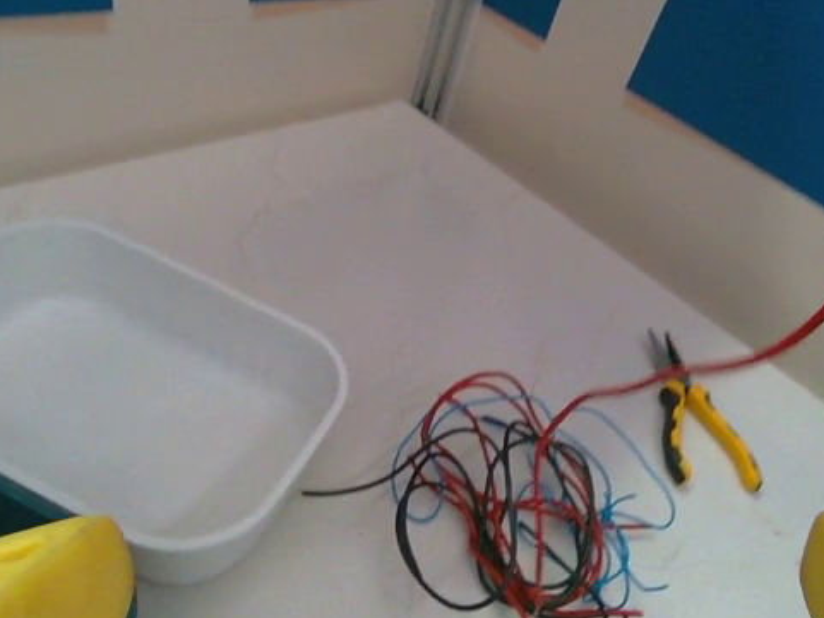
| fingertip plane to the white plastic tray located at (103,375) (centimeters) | 29.1 |
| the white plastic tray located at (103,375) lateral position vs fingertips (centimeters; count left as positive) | 22.5 |
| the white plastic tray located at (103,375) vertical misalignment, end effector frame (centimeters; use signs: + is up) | -15.6 |
